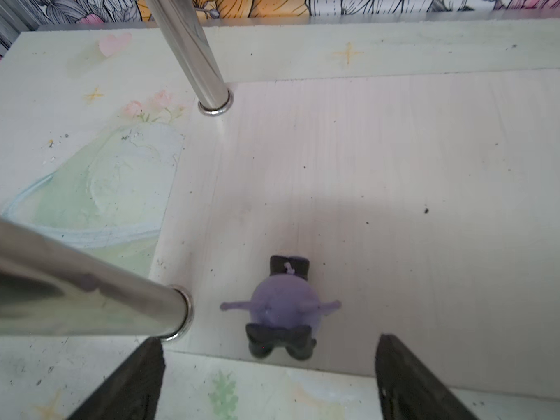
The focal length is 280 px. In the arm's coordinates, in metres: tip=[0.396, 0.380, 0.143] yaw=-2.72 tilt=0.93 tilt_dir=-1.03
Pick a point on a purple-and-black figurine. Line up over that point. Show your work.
Purple-and-black figurine: at (287, 310)
Going straight down, the gripper lands at: (278, 349)
Offset right in the image ≈ 0.004 m
Offset up in the image ≈ 0.015 m
Image right, in the arm's axes = (cos(yaw), sin(yaw)) = (cos(-2.72), sin(-2.72)) = (-0.912, -0.409)
Image up, in the arm's axes = (-sin(yaw), cos(yaw)) = (0.409, -0.912)
Move = offset right · image right + offset up · image up = 0.004 · (-0.912, -0.409) + 0.015 · (0.409, -0.912) = (0.002, -0.015) m
Target = tip + move = (0.396, 0.380) + (0.002, -0.015) = (0.398, 0.365) m
Distance to move = √(0.002² + (-0.015)²) = 0.015 m
Lined up already (within 0.02 m)? 0.015 < 0.02, so yes
